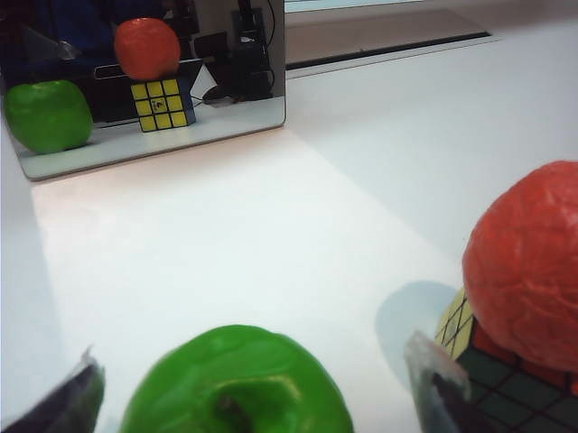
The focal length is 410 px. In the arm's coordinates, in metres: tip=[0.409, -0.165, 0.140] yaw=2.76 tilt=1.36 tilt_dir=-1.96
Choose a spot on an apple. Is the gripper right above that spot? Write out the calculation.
Apple: at (237, 384)
Spot straight below the gripper: below the picture
Error right in the picture ≈ -0.006 m
Error up in the picture ≈ 0.014 m
Picture right, in the arm's axes = (cos(yaw), sin(yaw)) = (cos(2.76), sin(2.76)) = (-0.928, 0.372)
Picture up, in the arm's axes = (-sin(yaw), cos(yaw)) = (-0.372, -0.928)
Move = error right · picture right + error up · picture up = -0.006 · (-0.928, 0.372) + 0.014 · (-0.372, -0.928) = (0.000, -0.015) m
Target = tip + move = (0.409, -0.165) + (0.000, -0.015) = (0.409, -0.180) m
Distance to move = √(0.000² + (-0.015)²) = 0.015 m
Lined up (within 0.02 m)? 0.015 < 0.02, so yes
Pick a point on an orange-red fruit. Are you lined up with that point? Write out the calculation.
Orange-red fruit: at (529, 261)
Spot straight below the gripper: below the picture
Error right in the picture ≈ 0.083 m
Error up in the picture ≈ 0.044 m
Picture right, in the arm's axes = (cos(yaw), sin(yaw)) = (cos(2.76), sin(2.76)) = (-0.928, 0.372)
Picture up, in the arm's axes = (-sin(yaw), cos(yaw)) = (-0.372, -0.928)
Move = error right · picture right + error up · picture up = 0.083 · (-0.928, 0.372) + 0.044 · (-0.372, -0.928) = (-0.093, -0.010) m
Target = tip + move = (0.409, -0.165) + (-0.093, -0.010) = (0.316, -0.175) m
Distance to move = √((-0.093)² + (-0.010)²) = 0.094 m
Lined up (within 0.02 m)? 0.094 ≥ 0.02, so no
